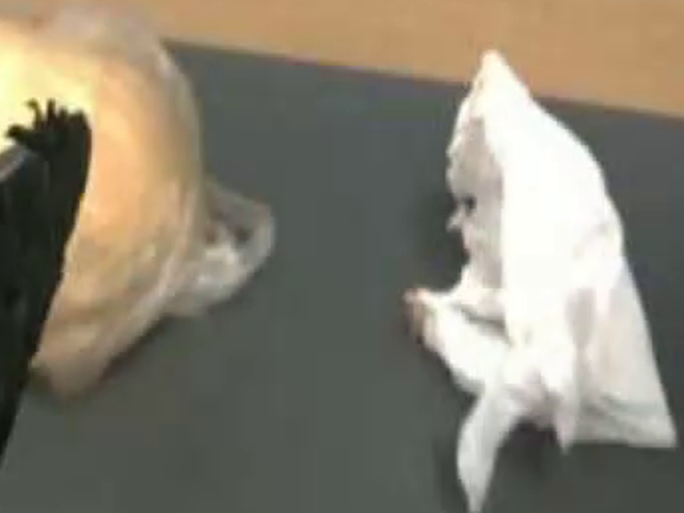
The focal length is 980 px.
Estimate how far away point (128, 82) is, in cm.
25.1
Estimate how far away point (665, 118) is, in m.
0.345
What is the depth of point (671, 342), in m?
0.266
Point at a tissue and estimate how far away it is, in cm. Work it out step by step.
Position in the image: (543, 285)
Opposite edges: (406, 308), (625, 244)
Size in the image = √((625 - 406)² + (308 - 244)²) = 228 px
Actual size ≈ 5.8 cm
Distance = focal length × actual size / size in the image = 980 × 5.8 / 228 = 24.9 cm
